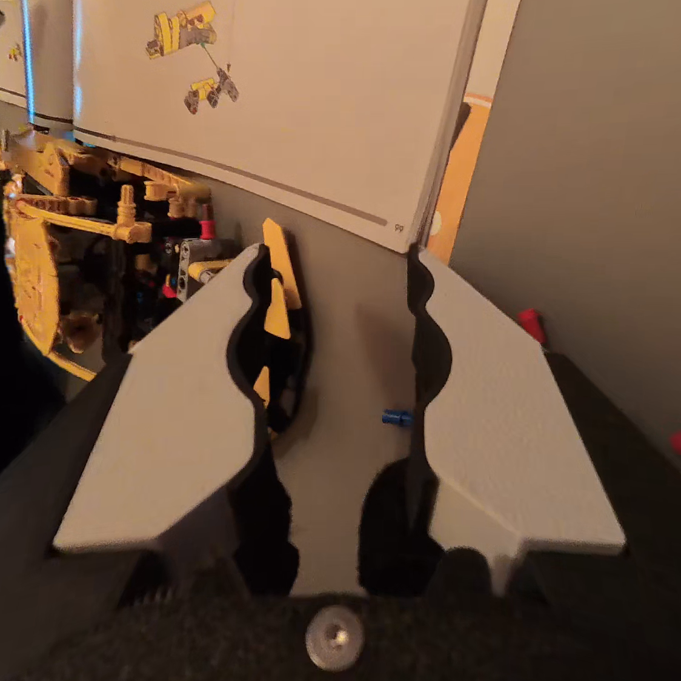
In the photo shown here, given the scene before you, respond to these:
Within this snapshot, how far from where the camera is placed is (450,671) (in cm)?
5.0

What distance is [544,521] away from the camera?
0.066m

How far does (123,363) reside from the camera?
92mm

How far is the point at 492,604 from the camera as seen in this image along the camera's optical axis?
0.055 meters

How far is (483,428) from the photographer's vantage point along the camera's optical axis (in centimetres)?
7.8

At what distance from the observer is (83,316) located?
31.0 cm

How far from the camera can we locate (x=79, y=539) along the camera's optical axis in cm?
6.5

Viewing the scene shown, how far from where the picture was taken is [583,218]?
0.123 meters

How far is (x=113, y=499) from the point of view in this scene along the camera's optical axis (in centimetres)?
6.9

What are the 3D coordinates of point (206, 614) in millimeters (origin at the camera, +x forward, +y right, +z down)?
(54, -14, 28)
